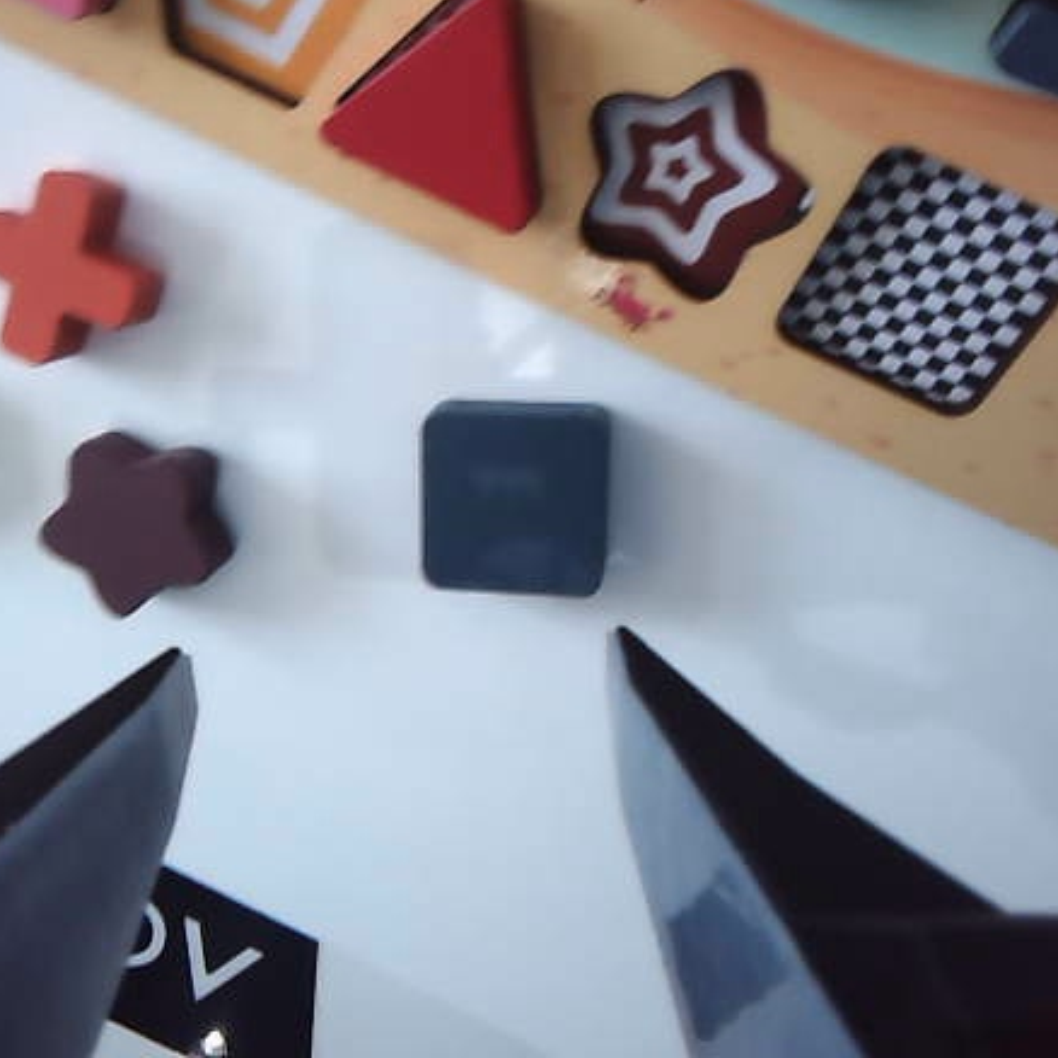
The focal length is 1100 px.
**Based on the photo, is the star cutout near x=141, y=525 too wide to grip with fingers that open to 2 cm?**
Yes.

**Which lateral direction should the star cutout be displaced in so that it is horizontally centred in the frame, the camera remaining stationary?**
Right.

